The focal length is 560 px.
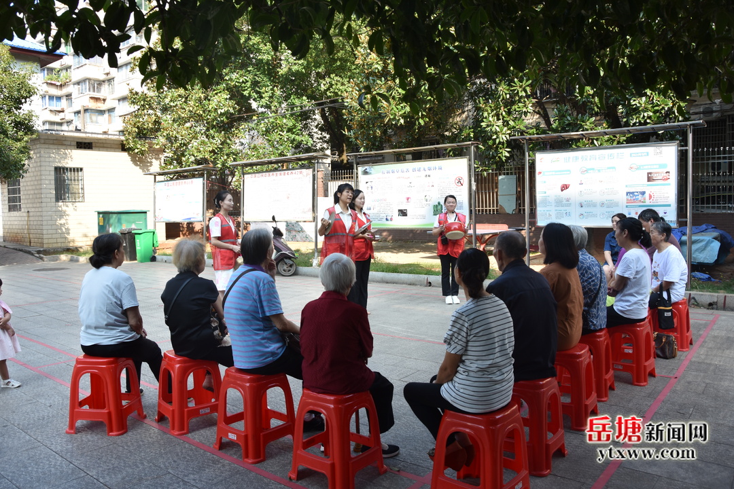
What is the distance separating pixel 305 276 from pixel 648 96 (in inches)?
327

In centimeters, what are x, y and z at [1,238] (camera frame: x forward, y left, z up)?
(2402, 1583, 25)

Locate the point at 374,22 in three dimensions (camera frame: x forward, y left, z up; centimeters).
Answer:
(338, -5, 135)

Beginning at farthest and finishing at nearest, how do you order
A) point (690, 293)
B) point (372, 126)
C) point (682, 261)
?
point (372, 126)
point (690, 293)
point (682, 261)

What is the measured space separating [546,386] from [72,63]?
7011 cm

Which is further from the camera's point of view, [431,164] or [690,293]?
[431,164]

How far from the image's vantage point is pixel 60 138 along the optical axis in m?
19.4

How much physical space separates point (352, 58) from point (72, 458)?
1606cm

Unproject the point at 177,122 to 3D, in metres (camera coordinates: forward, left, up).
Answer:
(19.08, 6.50, 4.19)

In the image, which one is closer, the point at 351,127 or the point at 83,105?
the point at 351,127

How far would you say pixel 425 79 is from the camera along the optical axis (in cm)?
361

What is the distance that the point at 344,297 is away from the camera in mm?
3238

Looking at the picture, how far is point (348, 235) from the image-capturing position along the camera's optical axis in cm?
691

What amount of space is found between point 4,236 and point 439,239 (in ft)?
68.3

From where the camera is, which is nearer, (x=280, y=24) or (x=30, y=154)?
(x=280, y=24)

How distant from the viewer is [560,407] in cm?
343

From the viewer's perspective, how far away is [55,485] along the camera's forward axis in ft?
10.5

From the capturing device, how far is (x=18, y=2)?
2.85m

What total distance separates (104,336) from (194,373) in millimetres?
760

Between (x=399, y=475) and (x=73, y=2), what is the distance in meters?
3.08

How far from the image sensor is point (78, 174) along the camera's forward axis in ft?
65.6

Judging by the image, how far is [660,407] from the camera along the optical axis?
4203 mm

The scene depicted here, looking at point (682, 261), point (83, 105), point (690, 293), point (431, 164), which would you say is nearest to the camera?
point (682, 261)
